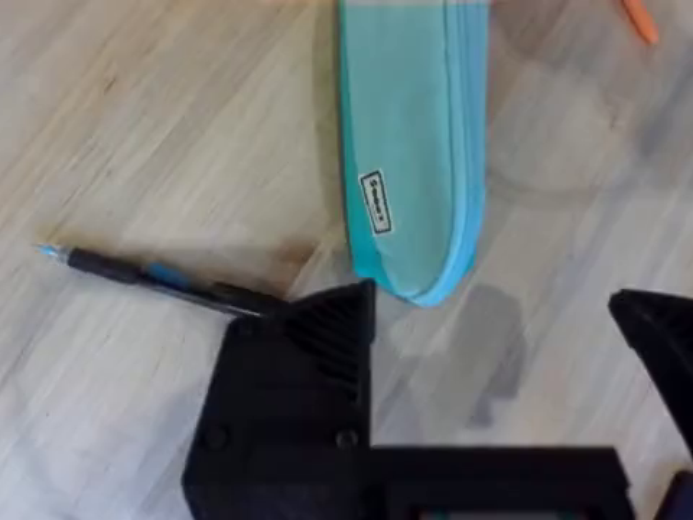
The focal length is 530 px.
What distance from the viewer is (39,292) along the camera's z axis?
28.8cm

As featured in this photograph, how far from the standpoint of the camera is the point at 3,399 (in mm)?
278

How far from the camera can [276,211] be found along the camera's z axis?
0.317 metres

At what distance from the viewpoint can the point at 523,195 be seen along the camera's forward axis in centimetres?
35.0

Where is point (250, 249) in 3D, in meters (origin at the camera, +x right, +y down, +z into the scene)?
(-0.056, -0.006, 0.311)

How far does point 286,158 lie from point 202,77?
0.068 meters

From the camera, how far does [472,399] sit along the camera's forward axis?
0.324 meters

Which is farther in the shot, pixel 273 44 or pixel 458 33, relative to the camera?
pixel 273 44

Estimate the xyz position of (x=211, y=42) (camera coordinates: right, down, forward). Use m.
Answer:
(-0.081, -0.130, 0.323)

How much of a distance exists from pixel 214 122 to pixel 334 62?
0.278 feet

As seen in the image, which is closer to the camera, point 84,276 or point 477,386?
point 84,276

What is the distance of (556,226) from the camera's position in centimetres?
35.1

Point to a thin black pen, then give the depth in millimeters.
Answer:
(162, 279), 294 millimeters

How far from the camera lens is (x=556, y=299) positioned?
344 millimetres

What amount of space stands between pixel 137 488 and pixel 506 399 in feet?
0.718

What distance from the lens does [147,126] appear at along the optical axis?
0.310m

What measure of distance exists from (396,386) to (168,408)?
13.0cm

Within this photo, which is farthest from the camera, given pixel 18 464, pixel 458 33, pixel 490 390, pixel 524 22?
pixel 524 22
